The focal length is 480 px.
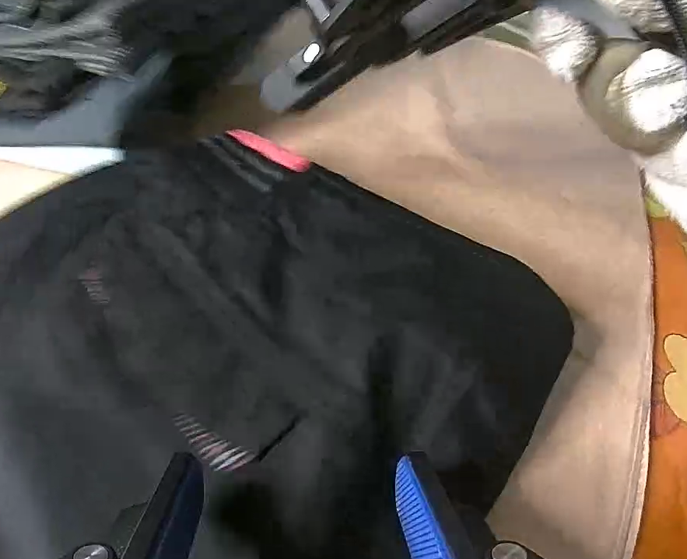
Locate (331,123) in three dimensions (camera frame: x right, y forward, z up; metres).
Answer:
(-0.006, 0.277, 0.094)

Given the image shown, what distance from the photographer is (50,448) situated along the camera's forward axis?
122mm

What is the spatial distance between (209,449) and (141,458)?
0.070 ft

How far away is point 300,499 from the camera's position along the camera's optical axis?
11.6cm

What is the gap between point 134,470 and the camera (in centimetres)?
12.1

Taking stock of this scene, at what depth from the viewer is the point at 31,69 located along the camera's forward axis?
216 mm

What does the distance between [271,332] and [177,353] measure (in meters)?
0.032

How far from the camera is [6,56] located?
0.693ft

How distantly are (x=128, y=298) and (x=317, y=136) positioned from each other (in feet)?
0.499

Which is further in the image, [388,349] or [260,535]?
[388,349]

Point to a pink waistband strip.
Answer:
(270, 149)

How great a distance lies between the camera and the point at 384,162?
25.2 centimetres

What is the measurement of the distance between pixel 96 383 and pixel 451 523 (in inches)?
4.67

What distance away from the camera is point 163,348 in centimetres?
15.0

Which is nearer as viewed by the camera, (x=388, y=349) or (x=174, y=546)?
(x=174, y=546)

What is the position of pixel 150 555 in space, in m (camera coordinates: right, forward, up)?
(-0.034, 0.069, -0.048)

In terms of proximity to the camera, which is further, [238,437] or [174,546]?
[238,437]

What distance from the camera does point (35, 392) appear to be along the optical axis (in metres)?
0.135
